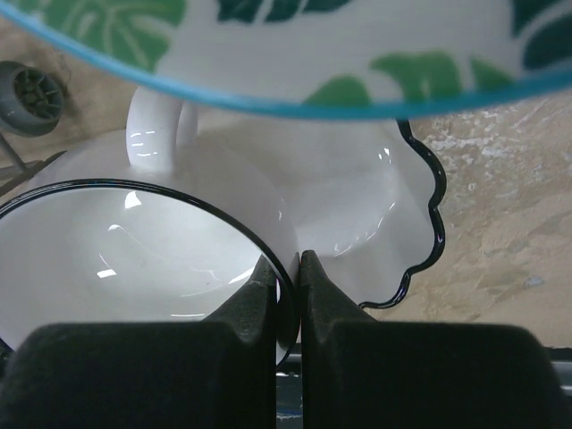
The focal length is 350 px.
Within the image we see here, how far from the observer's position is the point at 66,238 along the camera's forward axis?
0.435 ft

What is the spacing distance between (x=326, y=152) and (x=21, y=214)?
12.8 cm

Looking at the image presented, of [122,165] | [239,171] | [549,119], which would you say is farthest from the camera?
[549,119]

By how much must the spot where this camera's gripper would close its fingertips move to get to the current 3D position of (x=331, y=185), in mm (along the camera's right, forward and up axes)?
(22, 39, 34)

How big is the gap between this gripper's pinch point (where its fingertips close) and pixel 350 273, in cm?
8.5

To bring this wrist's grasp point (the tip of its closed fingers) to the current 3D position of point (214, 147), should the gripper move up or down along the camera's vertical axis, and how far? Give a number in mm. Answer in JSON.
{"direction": "up", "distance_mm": 41}

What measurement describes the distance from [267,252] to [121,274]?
0.085 m

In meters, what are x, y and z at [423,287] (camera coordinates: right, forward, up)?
(0.082, 0.218, -0.042)

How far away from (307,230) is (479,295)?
11.3 centimetres

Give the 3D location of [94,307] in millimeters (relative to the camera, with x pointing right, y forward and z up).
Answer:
(-85, 149, -38)

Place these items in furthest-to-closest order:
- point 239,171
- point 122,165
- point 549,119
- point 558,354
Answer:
1. point 558,354
2. point 549,119
3. point 239,171
4. point 122,165

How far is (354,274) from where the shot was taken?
0.223 metres

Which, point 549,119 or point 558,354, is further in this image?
point 558,354

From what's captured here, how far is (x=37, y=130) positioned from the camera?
17.6 cm

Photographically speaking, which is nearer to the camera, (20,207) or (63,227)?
(20,207)

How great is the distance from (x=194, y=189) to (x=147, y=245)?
0.066 m

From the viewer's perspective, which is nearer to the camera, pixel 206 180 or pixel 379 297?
pixel 206 180

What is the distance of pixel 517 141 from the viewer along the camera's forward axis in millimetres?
156

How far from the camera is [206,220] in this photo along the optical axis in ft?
0.482

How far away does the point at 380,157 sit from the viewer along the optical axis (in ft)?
0.570

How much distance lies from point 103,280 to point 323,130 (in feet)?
0.396

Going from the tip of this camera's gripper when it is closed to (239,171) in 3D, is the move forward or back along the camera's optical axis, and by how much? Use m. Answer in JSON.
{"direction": "back", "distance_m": 0.031}

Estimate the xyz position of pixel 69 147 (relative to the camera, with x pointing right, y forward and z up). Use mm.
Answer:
(-134, 209, 43)

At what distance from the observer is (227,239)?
152mm

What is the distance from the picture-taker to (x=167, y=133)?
94 mm

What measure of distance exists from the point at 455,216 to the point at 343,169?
0.212ft

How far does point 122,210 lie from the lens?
0.456 feet
